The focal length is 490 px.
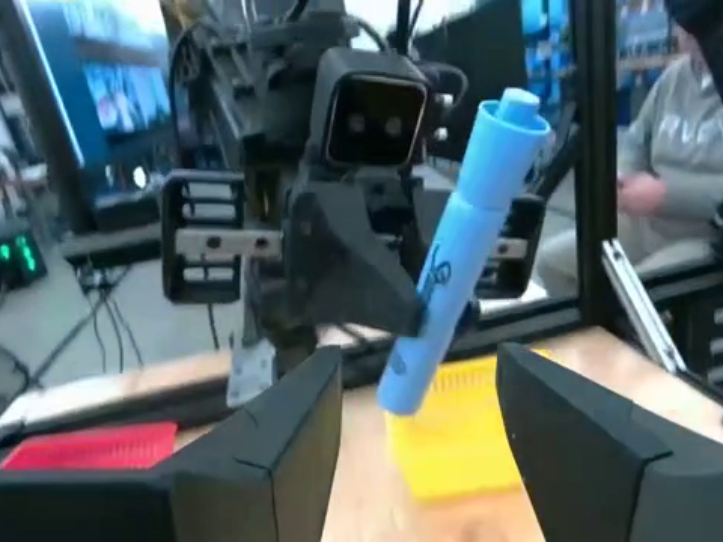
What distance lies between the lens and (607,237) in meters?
0.542

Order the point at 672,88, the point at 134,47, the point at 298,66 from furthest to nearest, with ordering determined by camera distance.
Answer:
the point at 672,88 > the point at 134,47 > the point at 298,66

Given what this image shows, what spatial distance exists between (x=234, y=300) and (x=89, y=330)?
10.658 ft

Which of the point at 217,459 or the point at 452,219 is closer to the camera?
the point at 217,459

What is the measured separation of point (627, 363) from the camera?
19.82 inches

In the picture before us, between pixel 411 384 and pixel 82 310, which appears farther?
pixel 82 310

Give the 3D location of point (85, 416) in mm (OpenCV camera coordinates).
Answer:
(-314, 165, 553)

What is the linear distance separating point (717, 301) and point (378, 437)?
45.9 cm

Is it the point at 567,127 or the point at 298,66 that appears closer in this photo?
the point at 298,66

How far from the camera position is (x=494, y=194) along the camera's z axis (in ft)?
0.422

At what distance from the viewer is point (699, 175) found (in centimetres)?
117.2

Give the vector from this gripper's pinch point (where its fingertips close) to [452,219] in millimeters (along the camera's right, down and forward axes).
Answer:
(14, -35, 30)

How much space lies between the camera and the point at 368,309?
186 mm

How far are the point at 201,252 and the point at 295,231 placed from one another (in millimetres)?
43

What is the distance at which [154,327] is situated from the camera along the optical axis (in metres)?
2.793

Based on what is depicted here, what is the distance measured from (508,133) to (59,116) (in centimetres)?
84.0

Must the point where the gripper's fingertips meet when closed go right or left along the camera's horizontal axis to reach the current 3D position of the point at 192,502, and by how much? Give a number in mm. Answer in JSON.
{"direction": "left", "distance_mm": 25}

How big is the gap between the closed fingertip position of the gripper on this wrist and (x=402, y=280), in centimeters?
6.6

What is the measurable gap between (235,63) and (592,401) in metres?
0.444

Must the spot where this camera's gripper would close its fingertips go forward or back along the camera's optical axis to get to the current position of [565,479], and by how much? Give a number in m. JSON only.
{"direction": "back", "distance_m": 0.035}

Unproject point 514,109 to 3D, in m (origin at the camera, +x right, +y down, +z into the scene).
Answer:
(0.037, -0.039, 0.118)

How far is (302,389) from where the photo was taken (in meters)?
0.082

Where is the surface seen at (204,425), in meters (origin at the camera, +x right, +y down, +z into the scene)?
(-0.169, 0.166, 0.523)

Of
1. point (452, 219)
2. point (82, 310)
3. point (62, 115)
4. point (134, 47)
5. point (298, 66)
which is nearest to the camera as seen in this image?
point (452, 219)

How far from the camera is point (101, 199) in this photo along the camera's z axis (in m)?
0.867

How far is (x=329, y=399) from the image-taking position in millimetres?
86

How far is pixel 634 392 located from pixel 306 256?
1.310 feet
